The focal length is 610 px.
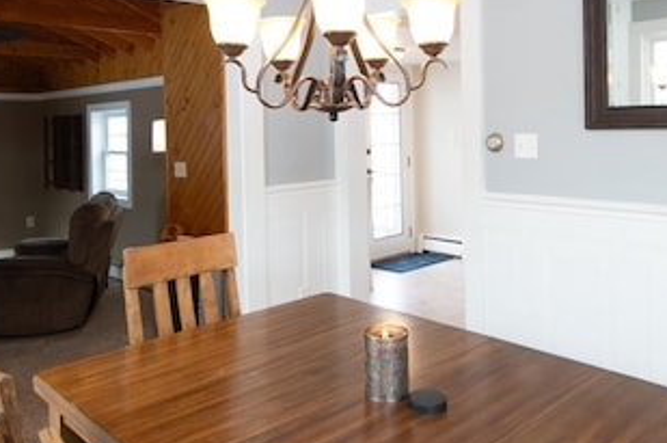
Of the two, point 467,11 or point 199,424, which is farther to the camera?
point 467,11

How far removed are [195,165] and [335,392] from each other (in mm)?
3524

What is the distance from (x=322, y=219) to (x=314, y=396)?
2370 mm

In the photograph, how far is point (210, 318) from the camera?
234 cm

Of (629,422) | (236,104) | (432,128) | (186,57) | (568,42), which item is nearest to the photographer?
(629,422)

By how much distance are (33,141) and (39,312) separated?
14.6 feet

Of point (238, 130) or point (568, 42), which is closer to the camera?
point (568, 42)

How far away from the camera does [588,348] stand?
9.29 feet

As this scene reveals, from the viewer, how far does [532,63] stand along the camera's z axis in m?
2.84

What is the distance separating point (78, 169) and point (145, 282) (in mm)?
5934

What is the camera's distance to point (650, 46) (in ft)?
8.02

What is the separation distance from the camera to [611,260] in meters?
2.69

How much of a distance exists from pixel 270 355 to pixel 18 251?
5049mm

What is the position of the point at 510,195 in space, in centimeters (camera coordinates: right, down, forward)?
(88, -14, 303)

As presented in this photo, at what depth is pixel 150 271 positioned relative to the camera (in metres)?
2.20

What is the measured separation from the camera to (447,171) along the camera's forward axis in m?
6.93

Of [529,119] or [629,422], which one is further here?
[529,119]

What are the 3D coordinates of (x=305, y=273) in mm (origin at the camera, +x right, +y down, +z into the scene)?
(-169, 294, 3846)

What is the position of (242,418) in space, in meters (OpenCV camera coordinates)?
(-0.20, 0.43, 1.47)

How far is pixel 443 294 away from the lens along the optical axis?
17.8 feet

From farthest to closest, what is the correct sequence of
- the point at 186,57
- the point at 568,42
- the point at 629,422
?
the point at 186,57, the point at 568,42, the point at 629,422

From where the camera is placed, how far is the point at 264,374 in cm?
171

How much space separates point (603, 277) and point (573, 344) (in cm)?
36
